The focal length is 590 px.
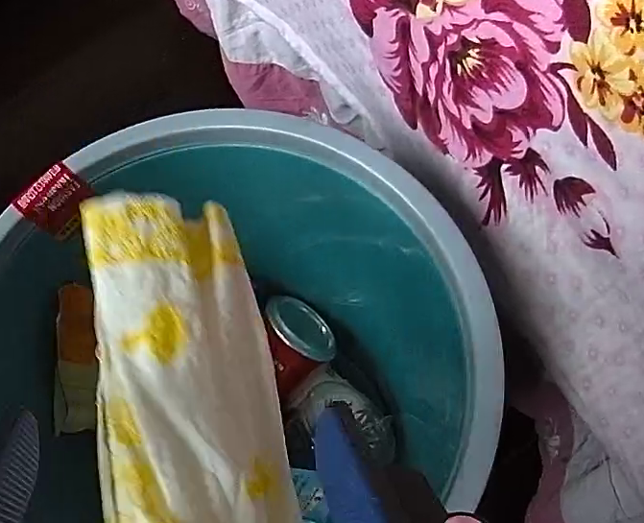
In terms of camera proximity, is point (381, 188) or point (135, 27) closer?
point (381, 188)

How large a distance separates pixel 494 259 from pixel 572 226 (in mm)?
48

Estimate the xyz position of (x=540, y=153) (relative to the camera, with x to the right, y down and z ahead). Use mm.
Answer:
(90, -42, 224)

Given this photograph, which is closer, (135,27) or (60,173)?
(60,173)

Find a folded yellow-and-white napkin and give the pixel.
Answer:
[197,419]

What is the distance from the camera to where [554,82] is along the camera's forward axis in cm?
19.6

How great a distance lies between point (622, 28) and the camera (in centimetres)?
15.7

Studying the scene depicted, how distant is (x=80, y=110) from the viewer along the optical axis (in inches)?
34.68

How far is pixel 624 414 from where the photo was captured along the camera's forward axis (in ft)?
0.713

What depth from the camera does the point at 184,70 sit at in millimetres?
898

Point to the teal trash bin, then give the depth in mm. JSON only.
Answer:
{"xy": [417, 266], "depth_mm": 246}

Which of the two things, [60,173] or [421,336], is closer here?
[60,173]

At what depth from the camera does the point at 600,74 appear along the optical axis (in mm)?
175

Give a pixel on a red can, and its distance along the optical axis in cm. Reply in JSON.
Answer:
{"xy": [298, 338], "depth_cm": 35.9}

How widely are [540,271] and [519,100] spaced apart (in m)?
0.074

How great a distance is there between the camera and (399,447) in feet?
1.160

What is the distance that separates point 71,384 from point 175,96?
2.251 ft

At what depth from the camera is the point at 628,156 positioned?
0.182 m

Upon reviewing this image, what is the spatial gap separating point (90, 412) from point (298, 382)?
0.419 ft

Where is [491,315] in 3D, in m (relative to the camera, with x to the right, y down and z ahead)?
(0.062, 0.019, 0.208)
